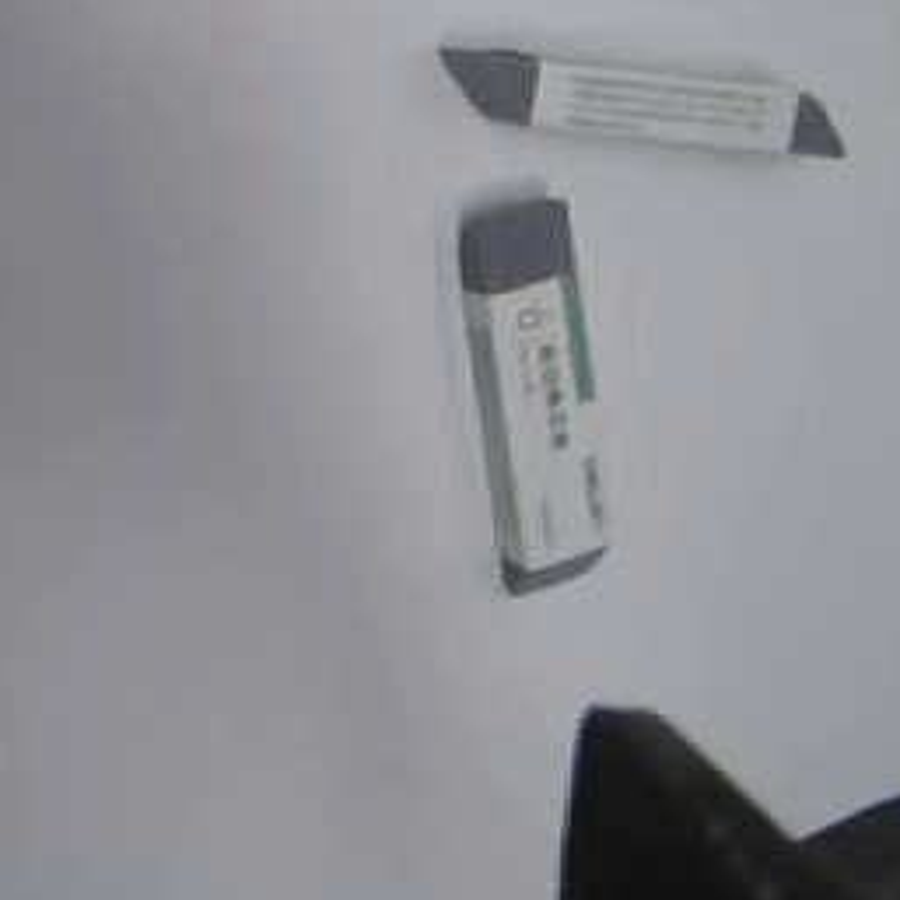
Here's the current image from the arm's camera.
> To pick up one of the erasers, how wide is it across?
1.8 cm
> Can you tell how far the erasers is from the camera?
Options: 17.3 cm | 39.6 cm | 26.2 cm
26.2 cm
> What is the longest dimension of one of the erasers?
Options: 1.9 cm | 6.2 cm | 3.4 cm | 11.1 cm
6.2 cm
